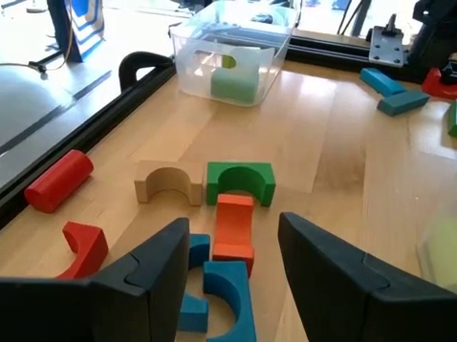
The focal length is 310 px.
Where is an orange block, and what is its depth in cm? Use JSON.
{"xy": [232, 227], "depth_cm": 25.4}
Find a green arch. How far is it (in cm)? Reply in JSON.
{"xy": [240, 180], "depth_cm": 29.6}
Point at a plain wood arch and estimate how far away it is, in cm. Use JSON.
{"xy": [168, 183], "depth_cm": 30.2}
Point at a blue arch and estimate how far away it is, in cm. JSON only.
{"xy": [227, 292], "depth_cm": 21.7}
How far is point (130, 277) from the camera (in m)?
0.060
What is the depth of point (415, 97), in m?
0.422
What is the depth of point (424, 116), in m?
0.412
